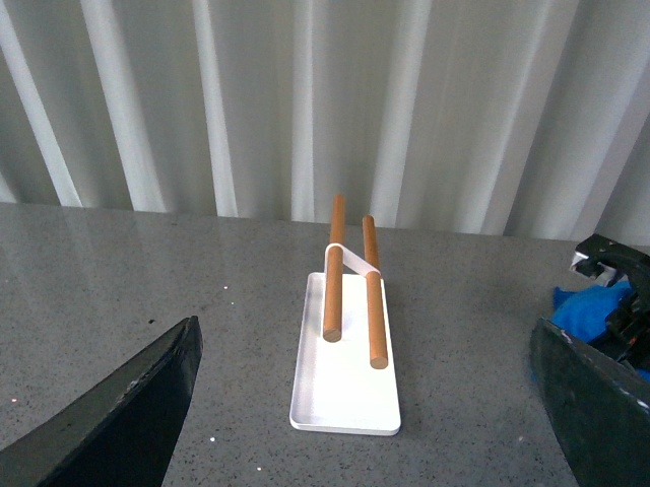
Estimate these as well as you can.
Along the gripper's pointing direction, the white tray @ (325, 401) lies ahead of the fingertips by 20.2 centimetres.
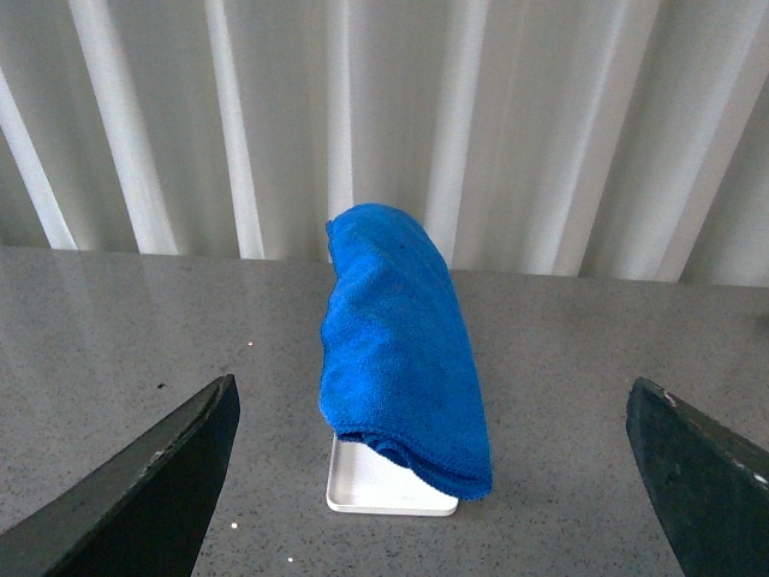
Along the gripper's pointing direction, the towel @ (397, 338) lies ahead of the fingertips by 19.7 centimetres.
